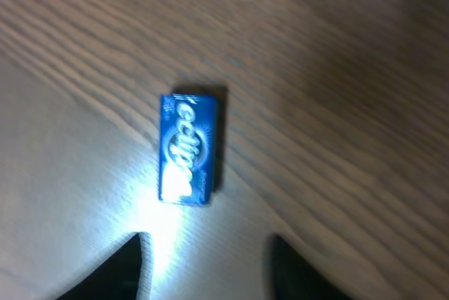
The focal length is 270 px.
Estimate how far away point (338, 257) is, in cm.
20.4
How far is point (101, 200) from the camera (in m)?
0.231
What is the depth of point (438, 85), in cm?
17.4
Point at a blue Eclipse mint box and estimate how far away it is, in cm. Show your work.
Pixel: (189, 111)
Endpoints: (184, 203), (189, 95)
Span in pixels = √((189 − 184)² + (203 − 95)²) = 108 px
Real span ≈ 7.6 cm
Distance = focal length × real span ÷ span in pixels = 270 × 7.6 ÷ 108 = 19.0 cm
